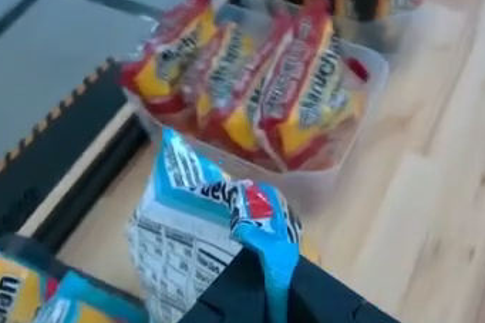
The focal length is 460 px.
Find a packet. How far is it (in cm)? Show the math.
Pixel: (309, 110)
Opposite edges: (280, 167), (338, 43)
Size in the image = √((338 − 280)² + (167 − 43)²) = 137 px
Actual size ≈ 10.7 cm
Depth = focal length × actual size ÷ size in the image = 460 × 10.7 ÷ 137 = 35.9 cm
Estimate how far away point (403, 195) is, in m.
0.413
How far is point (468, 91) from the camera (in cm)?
47.1
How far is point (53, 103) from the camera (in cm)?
159.7
